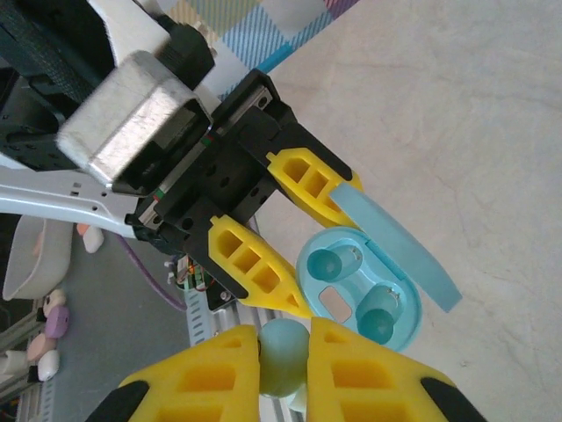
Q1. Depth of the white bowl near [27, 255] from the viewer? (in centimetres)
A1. around 81.8 centimetres

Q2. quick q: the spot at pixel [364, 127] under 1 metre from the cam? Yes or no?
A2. yes

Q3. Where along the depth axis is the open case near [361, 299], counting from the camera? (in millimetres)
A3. around 141 millimetres

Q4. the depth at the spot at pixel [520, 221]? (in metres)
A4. around 0.311 metres

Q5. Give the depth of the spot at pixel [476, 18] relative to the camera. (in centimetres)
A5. around 41.2 centimetres

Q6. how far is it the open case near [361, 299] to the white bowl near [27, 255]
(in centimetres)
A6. around 92.8 centimetres

